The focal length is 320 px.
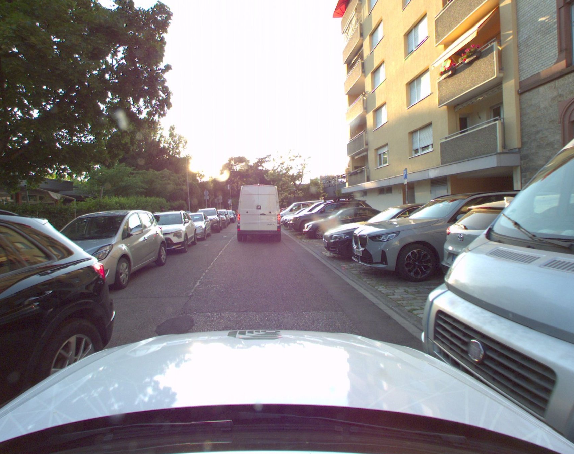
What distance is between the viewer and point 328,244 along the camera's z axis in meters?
9.73

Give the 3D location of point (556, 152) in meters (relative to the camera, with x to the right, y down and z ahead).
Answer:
(2.26, -0.64, 3.03)

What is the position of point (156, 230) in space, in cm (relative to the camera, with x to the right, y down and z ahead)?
(-366, 8, 865)

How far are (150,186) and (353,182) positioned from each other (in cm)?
1989

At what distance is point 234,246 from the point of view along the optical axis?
42.8 ft

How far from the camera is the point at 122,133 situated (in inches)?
486

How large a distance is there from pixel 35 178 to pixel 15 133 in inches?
142

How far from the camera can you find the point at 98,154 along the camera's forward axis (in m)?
14.5

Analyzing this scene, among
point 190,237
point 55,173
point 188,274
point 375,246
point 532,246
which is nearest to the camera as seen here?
point 532,246

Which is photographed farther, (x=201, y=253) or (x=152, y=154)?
(x=152, y=154)

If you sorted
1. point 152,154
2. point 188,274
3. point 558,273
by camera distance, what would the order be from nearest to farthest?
point 558,273
point 188,274
point 152,154

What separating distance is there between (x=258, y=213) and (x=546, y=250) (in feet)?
40.2

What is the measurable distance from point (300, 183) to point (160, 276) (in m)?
58.9

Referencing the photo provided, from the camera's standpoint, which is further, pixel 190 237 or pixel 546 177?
pixel 190 237

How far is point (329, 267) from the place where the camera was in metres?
8.69

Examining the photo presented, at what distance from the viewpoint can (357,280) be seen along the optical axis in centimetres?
708

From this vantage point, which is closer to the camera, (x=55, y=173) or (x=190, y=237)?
(x=190, y=237)

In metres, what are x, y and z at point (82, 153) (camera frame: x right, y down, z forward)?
(-8.64, -3.02, 12.58)

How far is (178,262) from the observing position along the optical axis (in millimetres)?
9229

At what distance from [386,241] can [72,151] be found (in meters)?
13.3

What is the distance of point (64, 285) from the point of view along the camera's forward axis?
215cm

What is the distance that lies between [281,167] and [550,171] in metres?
59.7

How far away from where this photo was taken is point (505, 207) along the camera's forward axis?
302 centimetres
